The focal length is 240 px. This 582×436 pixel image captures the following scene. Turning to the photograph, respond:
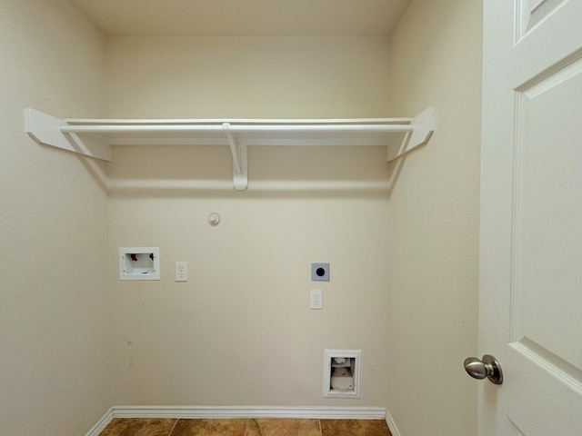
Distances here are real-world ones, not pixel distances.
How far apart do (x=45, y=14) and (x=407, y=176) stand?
1929 millimetres

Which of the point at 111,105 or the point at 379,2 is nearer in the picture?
the point at 379,2

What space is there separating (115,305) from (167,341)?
0.41m

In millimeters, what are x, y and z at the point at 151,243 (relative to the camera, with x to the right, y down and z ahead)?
(-909, 169, 1574)

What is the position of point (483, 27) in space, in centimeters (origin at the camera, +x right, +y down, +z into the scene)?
(54, -54, 68)

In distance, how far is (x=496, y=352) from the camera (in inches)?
23.8

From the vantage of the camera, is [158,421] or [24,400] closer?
[24,400]

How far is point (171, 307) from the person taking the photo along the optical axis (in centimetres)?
158

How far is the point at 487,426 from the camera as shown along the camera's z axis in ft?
2.09

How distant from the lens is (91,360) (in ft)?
4.70

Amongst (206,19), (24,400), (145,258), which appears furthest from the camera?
(145,258)

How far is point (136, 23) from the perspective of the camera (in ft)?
4.58

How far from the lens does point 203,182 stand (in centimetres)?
156

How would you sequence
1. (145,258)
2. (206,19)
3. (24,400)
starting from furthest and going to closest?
(145,258) → (206,19) → (24,400)

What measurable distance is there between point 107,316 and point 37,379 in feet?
1.51

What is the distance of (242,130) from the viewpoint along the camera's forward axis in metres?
1.24

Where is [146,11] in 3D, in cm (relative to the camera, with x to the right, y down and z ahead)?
(-78, -112, 131)

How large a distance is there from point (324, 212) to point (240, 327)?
3.07 ft

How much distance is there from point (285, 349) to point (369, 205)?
1091mm

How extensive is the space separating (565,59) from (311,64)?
1314 millimetres

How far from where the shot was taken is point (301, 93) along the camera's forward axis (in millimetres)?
1513

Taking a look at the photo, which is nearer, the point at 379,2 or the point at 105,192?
the point at 379,2

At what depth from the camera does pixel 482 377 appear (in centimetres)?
60
